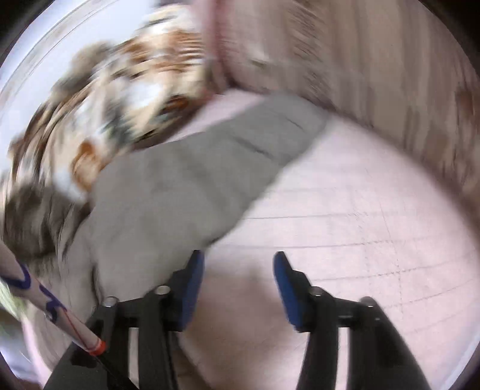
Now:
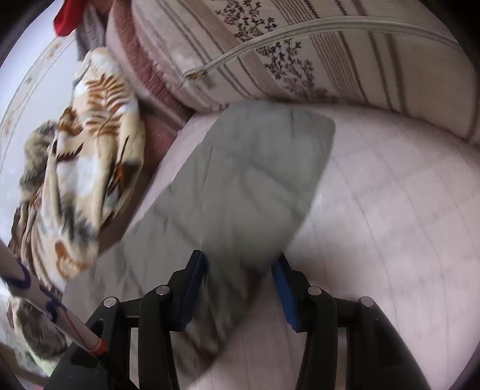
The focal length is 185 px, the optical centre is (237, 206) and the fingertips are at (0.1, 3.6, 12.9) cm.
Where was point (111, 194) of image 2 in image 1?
[163, 115]
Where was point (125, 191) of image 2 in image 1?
[173, 117]
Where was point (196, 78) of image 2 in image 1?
[258, 65]
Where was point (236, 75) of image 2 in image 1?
[286, 75]
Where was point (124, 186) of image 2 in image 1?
[175, 113]
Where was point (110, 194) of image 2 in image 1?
[162, 115]
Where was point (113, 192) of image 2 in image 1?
[165, 114]
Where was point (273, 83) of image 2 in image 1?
[306, 89]
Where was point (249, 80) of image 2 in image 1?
[292, 82]
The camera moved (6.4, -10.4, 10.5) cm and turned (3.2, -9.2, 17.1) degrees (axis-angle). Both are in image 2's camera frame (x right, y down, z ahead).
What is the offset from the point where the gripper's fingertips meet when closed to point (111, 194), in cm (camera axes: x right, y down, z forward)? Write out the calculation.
Same point in image 1: (163, 115)
Lens distortion: too large to triangulate
Depth: about 25.3 cm
Right of the camera: about -20.9 cm
Down from the camera: about -2.0 cm
Offset = (right, down, depth) - fingertips = (-20.9, -2.0, 25.3) - (0.1, 3.6, 12.9) = (-21.0, -5.6, 12.4) cm
Between the fingers? no
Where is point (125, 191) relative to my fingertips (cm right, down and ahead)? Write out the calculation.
Same point in image 1: (173, 117)
Lens distortion: large, but it mostly cancels out here
Without the rotation = (173, 117) rotated by (-3.2, 9.2, -17.1) degrees = (186, 150)
Disparity in x = 186 - 125 = 61 px
Pixels from centre = 186 - 237 = -51 px
Depth = (focal length * move right - pixels from centre * move ahead) / disparity = (185 * 6.4 - (-51) * 10.5) / 61 = (1184 - (-535.5)) / 61 = 1719.5 / 61 = 28.2 cm
Right of the camera: about -19.7 cm
Down from the camera: about -2.7 cm
Offset = (right, down, depth) - fingertips = (-19.7, -2.7, 28.2) - (0.1, 3.6, 12.9) = (-19.8, -6.3, 15.3) cm
Between the fingers? no
